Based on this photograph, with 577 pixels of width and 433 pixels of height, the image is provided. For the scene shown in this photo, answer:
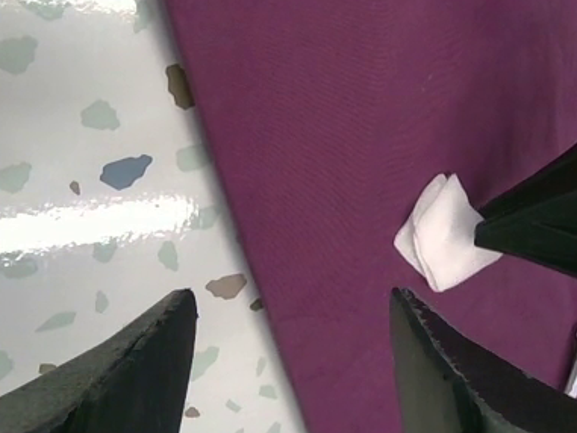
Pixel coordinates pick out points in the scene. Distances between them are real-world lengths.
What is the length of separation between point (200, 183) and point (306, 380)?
0.12m

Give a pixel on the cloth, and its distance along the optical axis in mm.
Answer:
(293, 330), 286 mm

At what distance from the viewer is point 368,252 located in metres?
0.31

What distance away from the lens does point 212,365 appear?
0.877 feet

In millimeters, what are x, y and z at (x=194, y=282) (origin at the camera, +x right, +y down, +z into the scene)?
(-38, 27, 248)

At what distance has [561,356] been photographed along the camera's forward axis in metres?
0.54

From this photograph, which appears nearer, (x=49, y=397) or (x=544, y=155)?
(x=49, y=397)

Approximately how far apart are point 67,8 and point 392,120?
16.4cm

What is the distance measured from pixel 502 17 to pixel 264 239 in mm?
198

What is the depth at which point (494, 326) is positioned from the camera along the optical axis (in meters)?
0.43

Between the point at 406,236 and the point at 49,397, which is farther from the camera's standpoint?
the point at 406,236

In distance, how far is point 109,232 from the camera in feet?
0.71

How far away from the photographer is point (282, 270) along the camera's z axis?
0.27m

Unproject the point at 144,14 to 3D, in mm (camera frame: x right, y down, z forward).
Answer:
(-49, -69, 202)

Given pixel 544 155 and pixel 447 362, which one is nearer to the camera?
pixel 447 362

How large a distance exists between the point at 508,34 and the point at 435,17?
0.243 ft

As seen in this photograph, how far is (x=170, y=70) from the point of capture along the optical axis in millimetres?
214

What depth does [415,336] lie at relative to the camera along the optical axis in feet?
0.36
